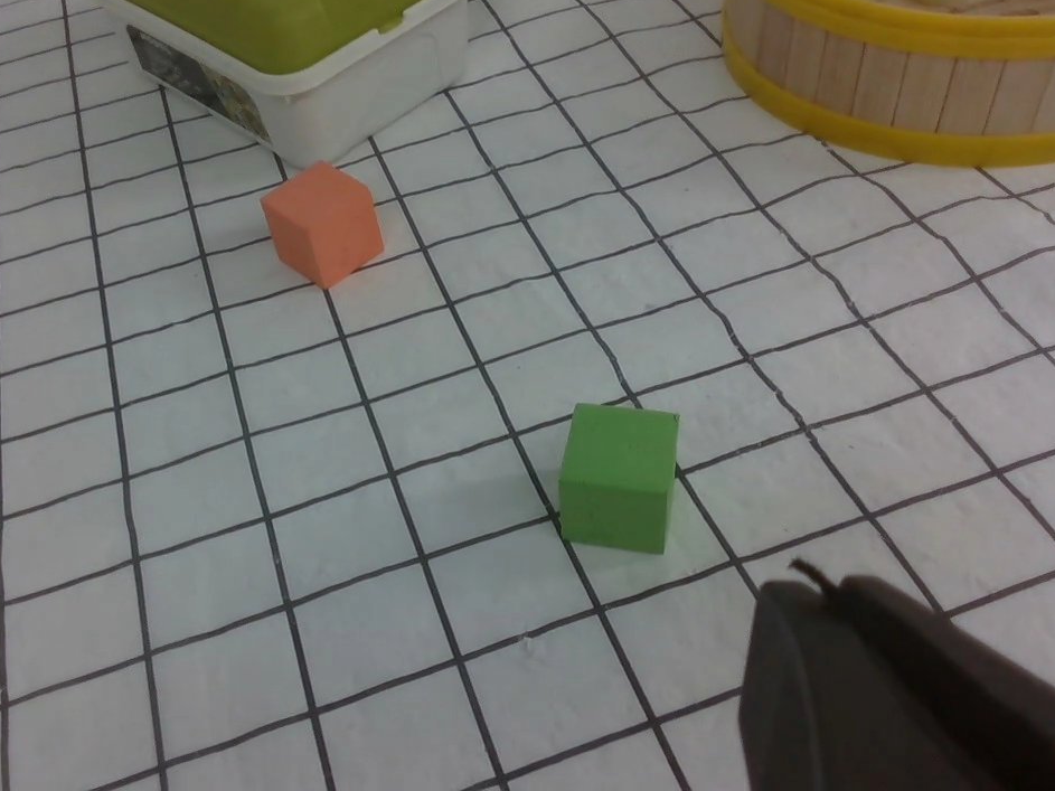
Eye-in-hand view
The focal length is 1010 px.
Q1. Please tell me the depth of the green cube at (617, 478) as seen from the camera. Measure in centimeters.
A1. 32.0

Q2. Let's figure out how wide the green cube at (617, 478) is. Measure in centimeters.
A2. 3.6

